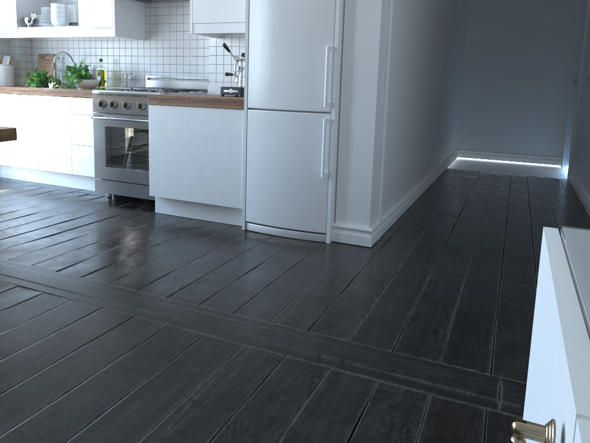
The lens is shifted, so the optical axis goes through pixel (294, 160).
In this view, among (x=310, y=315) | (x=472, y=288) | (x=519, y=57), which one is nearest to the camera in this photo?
(x=310, y=315)

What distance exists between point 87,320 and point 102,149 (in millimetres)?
2257

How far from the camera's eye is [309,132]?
10.2 feet

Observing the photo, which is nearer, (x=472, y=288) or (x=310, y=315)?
(x=310, y=315)

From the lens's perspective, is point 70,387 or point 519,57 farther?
point 519,57

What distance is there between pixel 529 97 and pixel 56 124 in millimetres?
5957

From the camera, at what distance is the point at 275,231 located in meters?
3.30

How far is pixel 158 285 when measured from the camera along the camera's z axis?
2.45 m

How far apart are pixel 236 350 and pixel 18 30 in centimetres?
412

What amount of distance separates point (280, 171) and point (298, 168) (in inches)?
4.9

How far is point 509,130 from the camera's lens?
719 cm

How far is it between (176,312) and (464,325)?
3.99 ft

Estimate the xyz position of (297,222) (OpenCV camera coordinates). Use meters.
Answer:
(0.02, 0.39, 3.23)

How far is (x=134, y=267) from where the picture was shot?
267cm

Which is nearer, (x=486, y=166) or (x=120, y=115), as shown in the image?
(x=120, y=115)

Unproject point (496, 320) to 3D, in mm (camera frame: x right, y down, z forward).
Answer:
(887, 701, 2234)

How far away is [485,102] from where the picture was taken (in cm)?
727

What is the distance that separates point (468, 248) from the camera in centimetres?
317

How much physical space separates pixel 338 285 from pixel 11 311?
4.79 feet

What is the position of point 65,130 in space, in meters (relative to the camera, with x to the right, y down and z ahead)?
(-2.00, -0.26, 4.43)

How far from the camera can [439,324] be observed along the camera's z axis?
213cm

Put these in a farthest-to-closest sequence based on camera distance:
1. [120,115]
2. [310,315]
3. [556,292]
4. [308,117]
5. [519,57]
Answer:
1. [519,57]
2. [120,115]
3. [308,117]
4. [310,315]
5. [556,292]

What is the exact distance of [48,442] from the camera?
1368 mm
